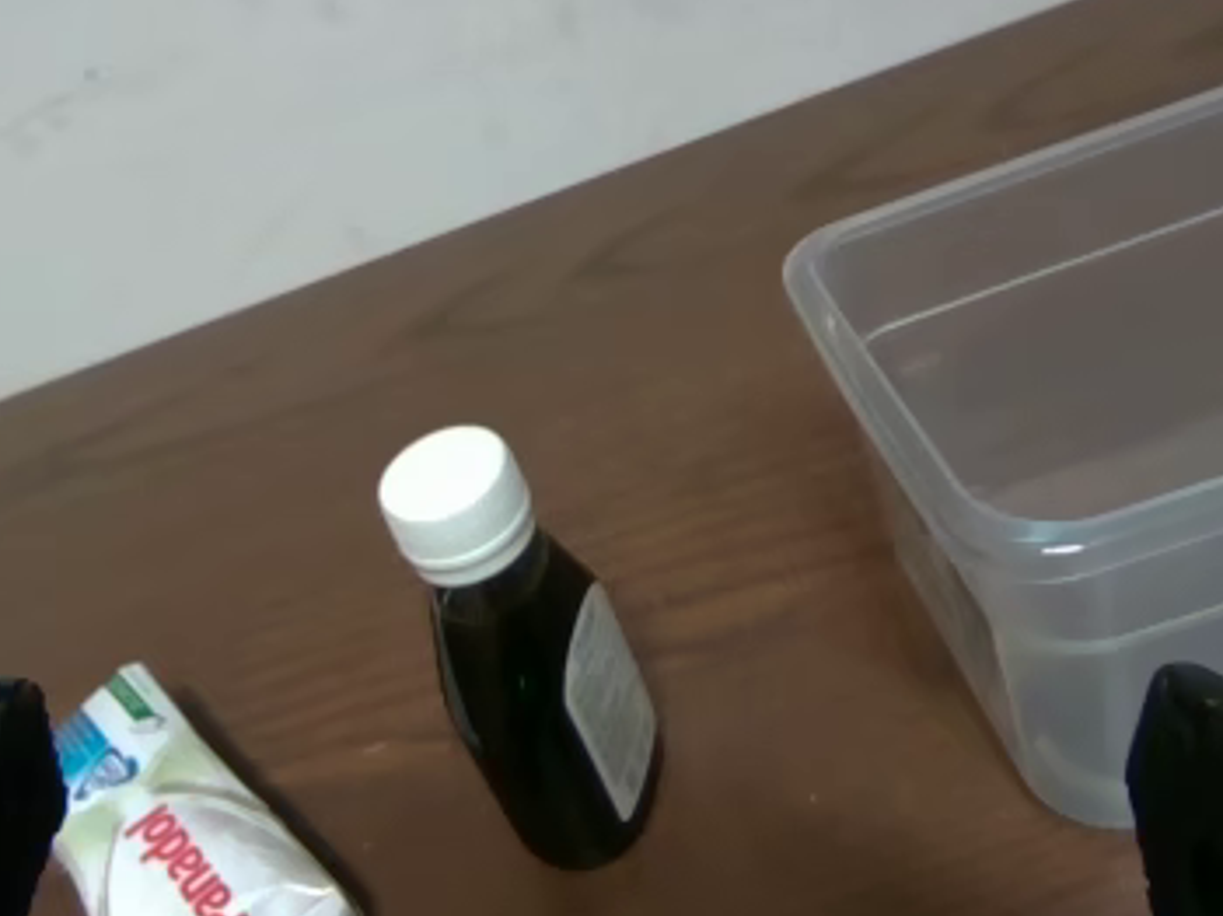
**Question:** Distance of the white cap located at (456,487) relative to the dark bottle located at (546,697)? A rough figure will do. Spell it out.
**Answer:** Fifty-four millimetres.

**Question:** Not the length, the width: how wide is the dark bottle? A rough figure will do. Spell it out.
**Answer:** Forty-four millimetres.

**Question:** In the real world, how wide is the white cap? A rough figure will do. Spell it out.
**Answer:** Twenty-nine millimetres.

